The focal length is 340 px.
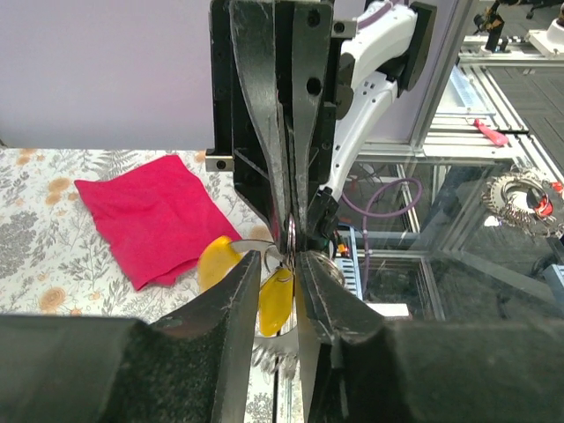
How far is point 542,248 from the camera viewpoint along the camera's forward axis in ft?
2.008

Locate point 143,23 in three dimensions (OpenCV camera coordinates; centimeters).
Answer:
(-26.2, -35.8, 62.9)

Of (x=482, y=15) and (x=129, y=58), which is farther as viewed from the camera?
(x=482, y=15)

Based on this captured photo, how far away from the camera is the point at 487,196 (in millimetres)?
683

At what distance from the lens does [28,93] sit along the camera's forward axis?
29.36 inches

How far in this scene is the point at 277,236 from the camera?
0.147 m

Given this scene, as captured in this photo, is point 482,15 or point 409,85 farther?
point 482,15

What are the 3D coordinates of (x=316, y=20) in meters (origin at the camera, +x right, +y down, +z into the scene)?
(0.016, -0.095, 0.166)

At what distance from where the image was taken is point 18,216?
2.174 feet

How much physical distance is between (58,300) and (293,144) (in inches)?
22.14

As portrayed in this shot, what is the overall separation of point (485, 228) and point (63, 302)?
0.751 metres

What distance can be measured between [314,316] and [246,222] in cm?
57.3

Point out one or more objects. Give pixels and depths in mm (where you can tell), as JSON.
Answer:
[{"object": "magenta cloth", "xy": [154, 216], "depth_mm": 628}, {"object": "thin metal keyring", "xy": [266, 254]}]

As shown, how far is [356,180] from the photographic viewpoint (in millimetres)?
733

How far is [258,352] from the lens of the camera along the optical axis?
0.494 meters

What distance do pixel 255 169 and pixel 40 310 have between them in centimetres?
53.0

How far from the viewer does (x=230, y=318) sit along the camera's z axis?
0.253 ft

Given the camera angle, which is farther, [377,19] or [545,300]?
[545,300]
